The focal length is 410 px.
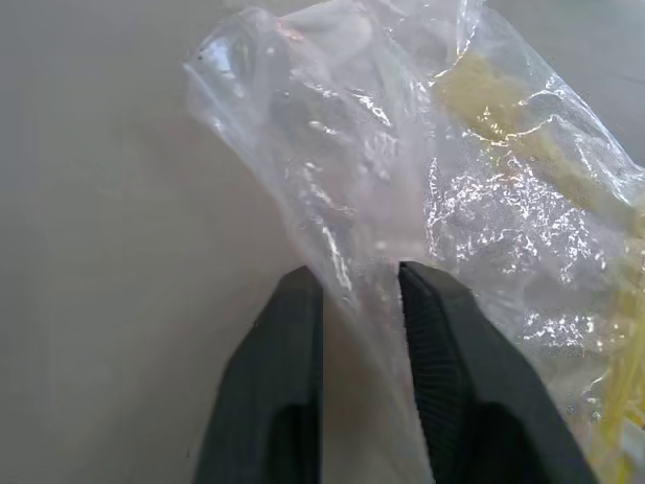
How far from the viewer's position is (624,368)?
4.73 inches

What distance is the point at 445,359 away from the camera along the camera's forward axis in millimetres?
67

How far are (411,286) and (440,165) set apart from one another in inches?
2.16

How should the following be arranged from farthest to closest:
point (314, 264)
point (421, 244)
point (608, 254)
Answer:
point (608, 254) → point (421, 244) → point (314, 264)

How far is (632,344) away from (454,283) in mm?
83

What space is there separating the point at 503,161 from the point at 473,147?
14mm

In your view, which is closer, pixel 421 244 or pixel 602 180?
pixel 421 244

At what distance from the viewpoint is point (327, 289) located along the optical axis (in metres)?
0.09

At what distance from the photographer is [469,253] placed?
118 mm

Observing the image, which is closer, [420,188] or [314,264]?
[314,264]

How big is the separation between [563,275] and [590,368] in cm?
2.8

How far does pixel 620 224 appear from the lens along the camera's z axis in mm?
153

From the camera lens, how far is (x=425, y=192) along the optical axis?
119 mm

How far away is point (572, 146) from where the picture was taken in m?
0.17

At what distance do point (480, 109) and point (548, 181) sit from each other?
0.120ft

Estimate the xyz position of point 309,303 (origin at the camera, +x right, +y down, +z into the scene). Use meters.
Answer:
(-0.002, 0.011, 0.074)

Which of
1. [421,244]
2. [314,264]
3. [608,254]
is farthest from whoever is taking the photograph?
[608,254]

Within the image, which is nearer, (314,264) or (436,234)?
(314,264)

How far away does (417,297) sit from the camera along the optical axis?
0.08m

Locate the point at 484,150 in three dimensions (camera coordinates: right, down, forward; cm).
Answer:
(5.6, -3.2, 14.2)

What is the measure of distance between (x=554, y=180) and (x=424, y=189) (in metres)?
0.07

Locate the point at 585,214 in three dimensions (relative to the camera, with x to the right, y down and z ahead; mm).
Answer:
(95, -10, 148)

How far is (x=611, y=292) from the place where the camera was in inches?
5.21
